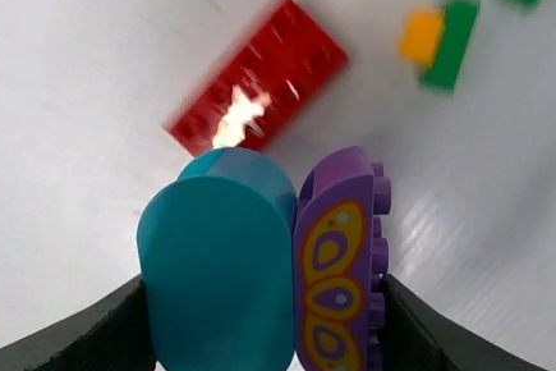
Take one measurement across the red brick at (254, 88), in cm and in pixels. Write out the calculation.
Actual span ≈ 3.1 cm
Edges: (225, 61), (291, 121)
Span in pixels = √((291 − 225)² + (121 − 61)²) = 89 px
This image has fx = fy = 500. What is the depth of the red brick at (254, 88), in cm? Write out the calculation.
Distance = focal length × actual span / span in pixels = 500 × 3.1 / 89 = 17.4 cm
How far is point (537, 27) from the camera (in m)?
0.18
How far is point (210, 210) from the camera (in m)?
0.12
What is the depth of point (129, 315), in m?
0.12
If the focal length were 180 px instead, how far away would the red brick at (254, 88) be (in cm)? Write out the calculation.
Distance = focal length × actual span / span in pixels = 180 × 3.1 / 89 = 6.3 cm
